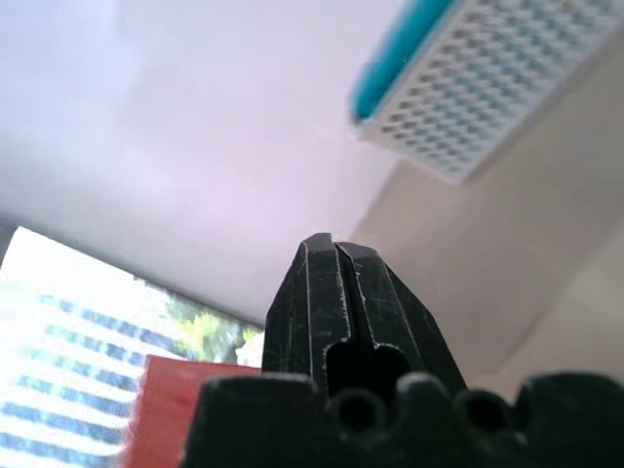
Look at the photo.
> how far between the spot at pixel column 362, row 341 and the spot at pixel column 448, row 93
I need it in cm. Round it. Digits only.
28
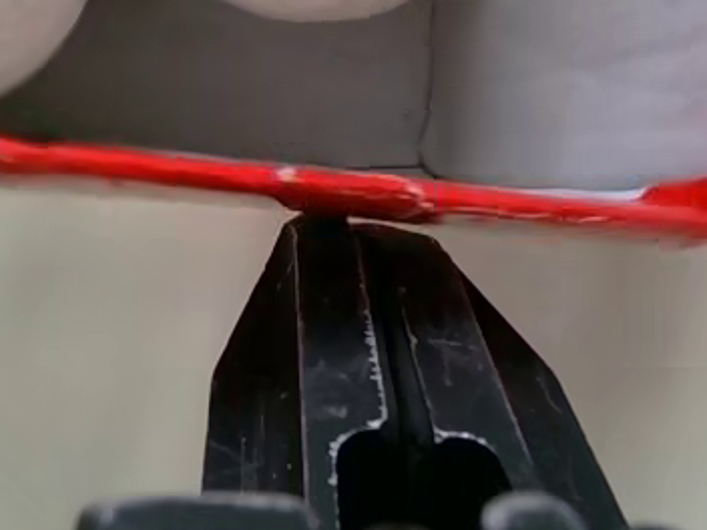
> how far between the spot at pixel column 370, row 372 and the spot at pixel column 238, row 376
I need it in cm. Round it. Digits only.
1
